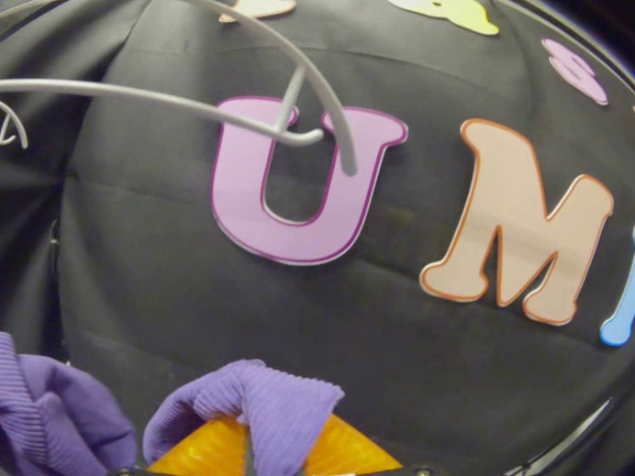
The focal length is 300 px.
Prompt: How far away does point <413, 407> sit from the point where this was shot? Reply in plain English.
Response: That's 44.3 centimeters.

Prompt: is the camera less than 90 centimeters away from point <318, 120>
Response: yes

Prompt: what is distance of the garment near <49, 407> to the camera
Reply in plain English.
Response: It's roughly 6.8 centimeters from the lens.

Prompt: How far away from the viewer does point <258, 404> sit? Reply in plain English.
Response: Roughly 8.9 centimeters from the viewpoint.

